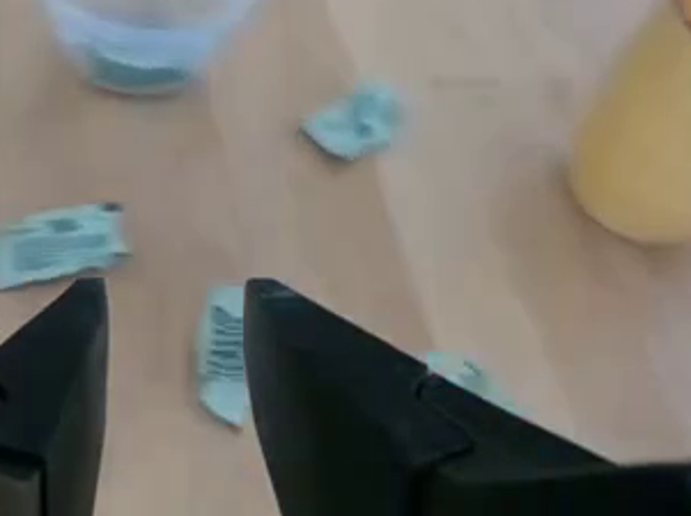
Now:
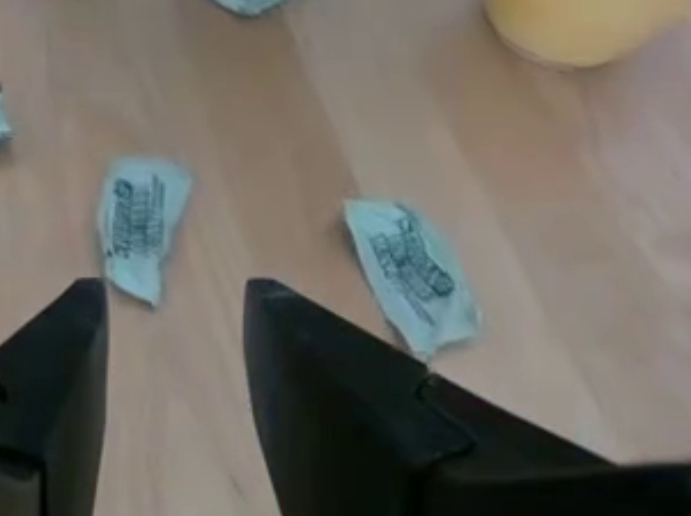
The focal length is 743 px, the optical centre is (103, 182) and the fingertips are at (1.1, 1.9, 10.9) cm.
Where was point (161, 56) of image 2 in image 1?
[262, 190]
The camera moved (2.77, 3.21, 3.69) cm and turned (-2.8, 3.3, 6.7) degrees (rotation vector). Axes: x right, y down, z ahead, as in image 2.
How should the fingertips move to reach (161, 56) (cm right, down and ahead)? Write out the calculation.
Same point in image 1: (262, 190)
Lens distortion: small
Without the rotation = (262, 190) rotated by (2.8, -3.3, -6.7) degrees = (216, 138)
Disparity in y = 138 − 56 = 82 px
Pixels from centre = 138 − 182 = -44 px
Depth = (focal length × move down − pixels from centre × move ahead) / disparity = (743 × 3.21 − (-44) × 3.69) / 82 = (2385.03 − (-162.36)) / 82 = 2547.39 / 82 = 31.1 cm
Right of the camera = (x − centre x) × depth / focal length = (161 − 103) × 31.1 / 743 = 2.4 cm
Down from the camera = (y − centre y) × depth / focal length = (56 − 182) × 31.1 / 743 = -5.3 cm
Offset = (right, down, depth) − fingertips = (2.4, -5.3, 31.1) − (1.1, 1.9, 10.9) = (1.3, -7.2, 20.2) cm
Between the fingers? no
